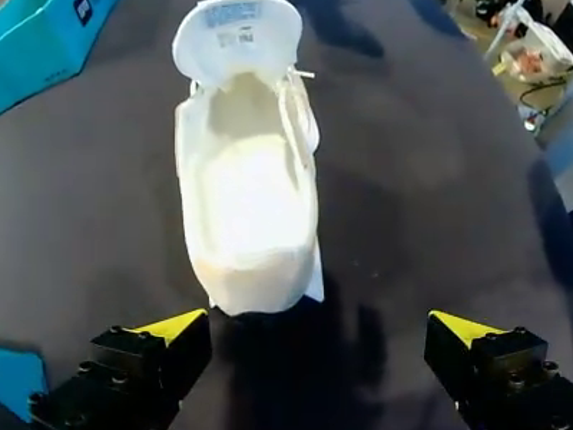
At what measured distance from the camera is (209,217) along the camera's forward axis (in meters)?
0.147

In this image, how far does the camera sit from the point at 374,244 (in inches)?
10.22

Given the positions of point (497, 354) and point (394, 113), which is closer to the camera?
point (497, 354)

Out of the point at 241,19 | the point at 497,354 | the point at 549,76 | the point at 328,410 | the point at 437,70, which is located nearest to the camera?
the point at 497,354

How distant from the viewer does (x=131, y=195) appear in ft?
0.937

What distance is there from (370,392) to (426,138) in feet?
0.861

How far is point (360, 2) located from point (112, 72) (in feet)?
1.349

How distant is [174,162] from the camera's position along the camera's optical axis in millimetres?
297

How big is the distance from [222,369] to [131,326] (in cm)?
9.3

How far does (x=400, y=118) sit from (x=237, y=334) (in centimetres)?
27.7

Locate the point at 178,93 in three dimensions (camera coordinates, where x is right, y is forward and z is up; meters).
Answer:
(-0.135, 0.333, 0.144)

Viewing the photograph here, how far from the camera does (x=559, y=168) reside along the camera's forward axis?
0.466 metres

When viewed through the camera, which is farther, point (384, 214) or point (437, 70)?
point (437, 70)

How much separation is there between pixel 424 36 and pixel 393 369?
44.9cm

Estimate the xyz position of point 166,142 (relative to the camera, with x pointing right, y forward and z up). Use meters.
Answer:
(-0.132, 0.307, 0.077)

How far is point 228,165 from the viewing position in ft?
0.522

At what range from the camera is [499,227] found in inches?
10.19

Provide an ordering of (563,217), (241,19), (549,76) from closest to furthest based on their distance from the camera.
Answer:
(241,19) → (563,217) → (549,76)

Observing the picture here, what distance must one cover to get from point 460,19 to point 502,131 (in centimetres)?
212.3

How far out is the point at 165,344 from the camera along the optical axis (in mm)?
73

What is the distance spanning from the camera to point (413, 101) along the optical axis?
1.048 feet

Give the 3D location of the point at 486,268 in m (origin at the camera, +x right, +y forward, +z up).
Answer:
(0.192, 0.245, -0.055)
